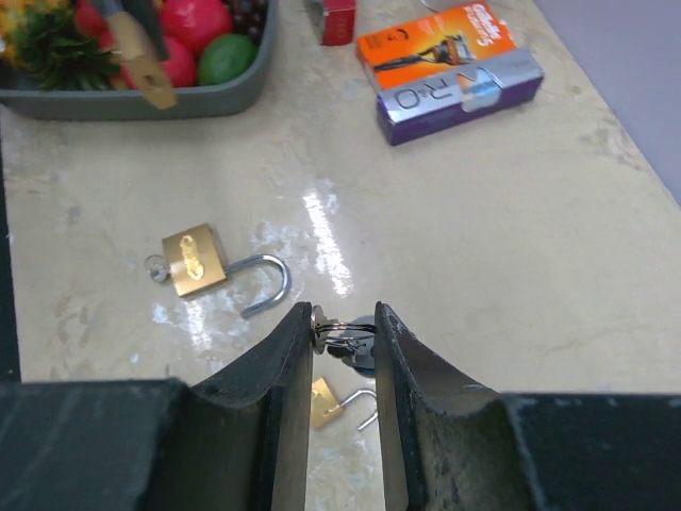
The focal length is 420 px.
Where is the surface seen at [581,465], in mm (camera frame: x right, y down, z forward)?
(17, 15, 30)

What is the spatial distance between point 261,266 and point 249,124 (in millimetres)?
182

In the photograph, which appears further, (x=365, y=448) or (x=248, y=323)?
(x=248, y=323)

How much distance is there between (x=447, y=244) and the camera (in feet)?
1.45

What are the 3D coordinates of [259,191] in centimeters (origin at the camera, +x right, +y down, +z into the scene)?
(-10.0, -7.9, 46.6)

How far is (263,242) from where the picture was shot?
445 millimetres

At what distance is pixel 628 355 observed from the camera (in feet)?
1.31

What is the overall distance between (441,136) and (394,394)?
17.70 inches

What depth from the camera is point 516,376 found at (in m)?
0.39

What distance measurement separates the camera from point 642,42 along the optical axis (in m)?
0.44

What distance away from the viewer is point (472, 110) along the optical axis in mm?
475

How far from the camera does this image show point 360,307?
16.53 inches

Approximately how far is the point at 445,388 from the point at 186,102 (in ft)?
1.54

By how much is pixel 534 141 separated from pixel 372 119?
190 millimetres

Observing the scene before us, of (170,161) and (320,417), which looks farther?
(170,161)

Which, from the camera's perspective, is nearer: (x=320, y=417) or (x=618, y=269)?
(x=320, y=417)

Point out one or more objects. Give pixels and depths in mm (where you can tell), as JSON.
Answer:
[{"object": "raised padlock", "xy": [145, 63], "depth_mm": 166}, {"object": "small key", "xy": [332, 331]}, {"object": "razor box", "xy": [458, 69], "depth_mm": 469}]

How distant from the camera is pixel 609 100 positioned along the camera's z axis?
499mm
